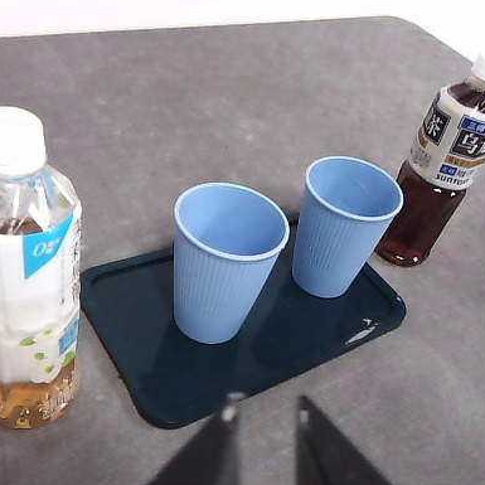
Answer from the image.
The cups located at (x=224, y=271) lies at roughly 39.0 centimetres from the camera.
Based on the photo, the length of the cups located at (x=224, y=271) is estimated at 12.0 centimetres.
For the cups located at (x=224, y=271), the width is 7.3 centimetres.
